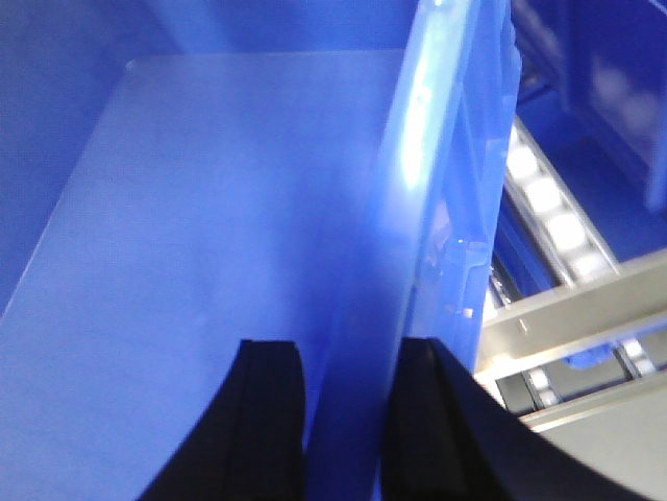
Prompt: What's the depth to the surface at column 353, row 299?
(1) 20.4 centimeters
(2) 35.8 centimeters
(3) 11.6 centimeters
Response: 3

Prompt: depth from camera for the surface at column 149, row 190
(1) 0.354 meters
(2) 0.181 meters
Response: 1

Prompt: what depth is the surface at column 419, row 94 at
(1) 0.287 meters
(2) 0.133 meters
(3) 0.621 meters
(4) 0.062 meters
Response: 2

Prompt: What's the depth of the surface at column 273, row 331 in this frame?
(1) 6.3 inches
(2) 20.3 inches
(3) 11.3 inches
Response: 3

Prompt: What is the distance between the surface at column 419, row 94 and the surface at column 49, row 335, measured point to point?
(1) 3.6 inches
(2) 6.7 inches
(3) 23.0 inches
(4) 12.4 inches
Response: 4

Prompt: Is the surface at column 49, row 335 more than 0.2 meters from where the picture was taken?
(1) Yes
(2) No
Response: 1

